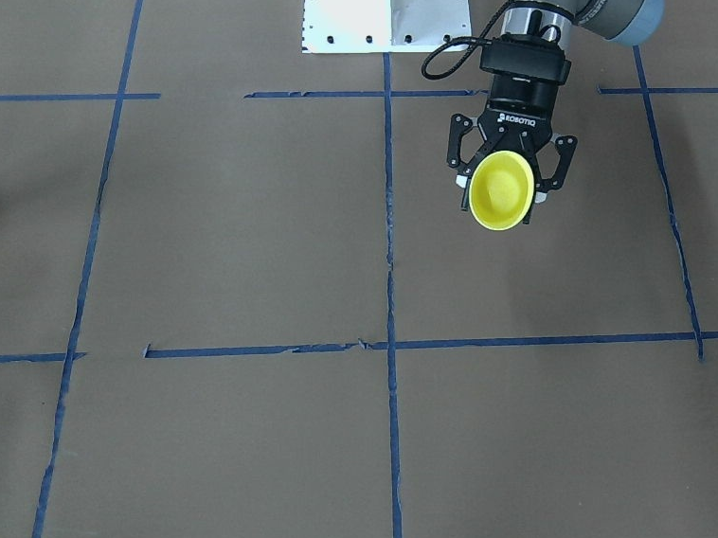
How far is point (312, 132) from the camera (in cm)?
96.4
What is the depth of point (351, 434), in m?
0.79
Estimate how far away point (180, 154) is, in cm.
93.1
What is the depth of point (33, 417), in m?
0.78
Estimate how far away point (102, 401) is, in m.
0.79
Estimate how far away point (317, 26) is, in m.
1.03
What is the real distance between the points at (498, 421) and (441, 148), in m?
0.40
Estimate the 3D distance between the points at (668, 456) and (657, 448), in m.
0.01
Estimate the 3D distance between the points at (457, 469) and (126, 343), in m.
0.44
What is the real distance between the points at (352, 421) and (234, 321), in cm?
20.2
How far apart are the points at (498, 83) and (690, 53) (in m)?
0.52
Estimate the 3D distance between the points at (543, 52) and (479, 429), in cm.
43.9
